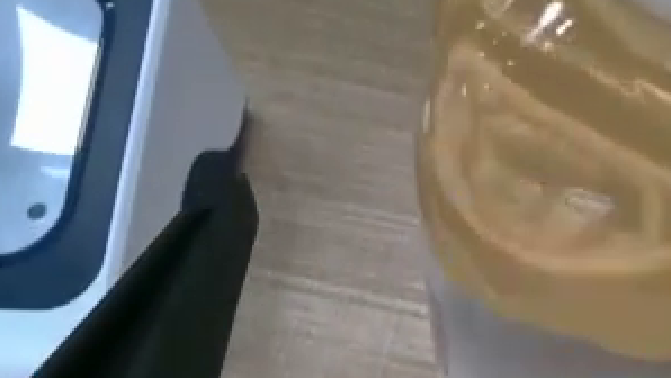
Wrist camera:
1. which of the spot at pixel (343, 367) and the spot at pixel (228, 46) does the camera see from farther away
I'd go with the spot at pixel (228, 46).
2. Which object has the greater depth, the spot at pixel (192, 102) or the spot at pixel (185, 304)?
The spot at pixel (192, 102) sits farther back.
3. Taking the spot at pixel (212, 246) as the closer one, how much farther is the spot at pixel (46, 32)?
The gap is 9.4 cm.
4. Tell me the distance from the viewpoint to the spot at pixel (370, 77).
Roughly 26.4 cm from the viewpoint.
